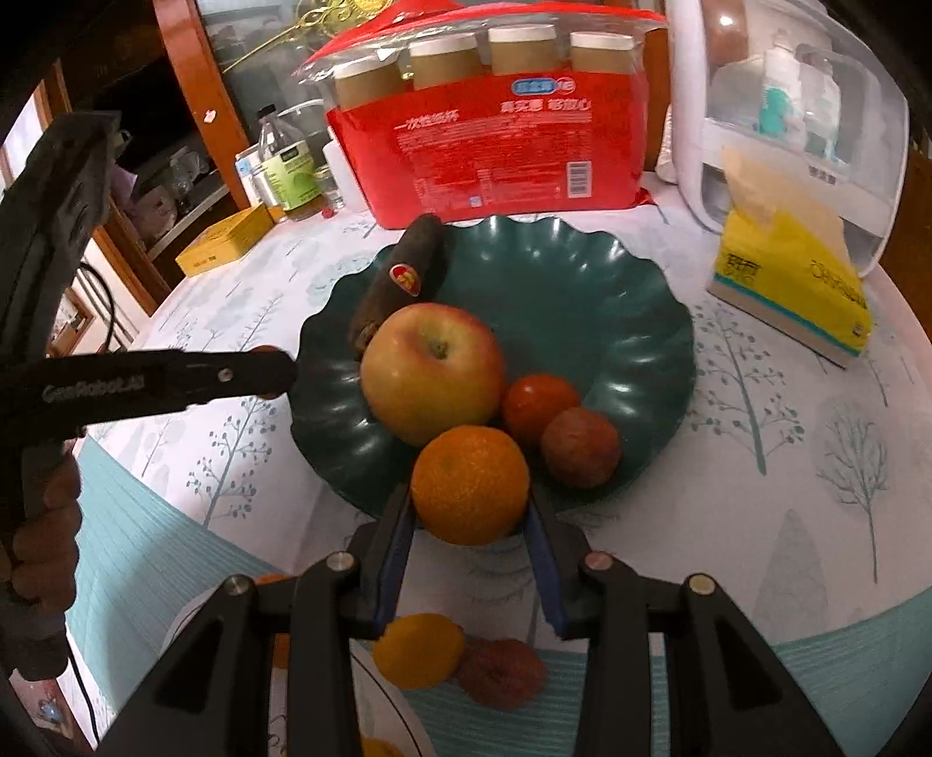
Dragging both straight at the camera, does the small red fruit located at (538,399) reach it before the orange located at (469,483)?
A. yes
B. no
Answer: B
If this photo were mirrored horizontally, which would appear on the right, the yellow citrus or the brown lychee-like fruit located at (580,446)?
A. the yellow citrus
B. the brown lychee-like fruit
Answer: A
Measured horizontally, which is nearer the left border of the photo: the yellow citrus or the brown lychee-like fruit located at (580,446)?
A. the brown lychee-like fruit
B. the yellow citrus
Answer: B
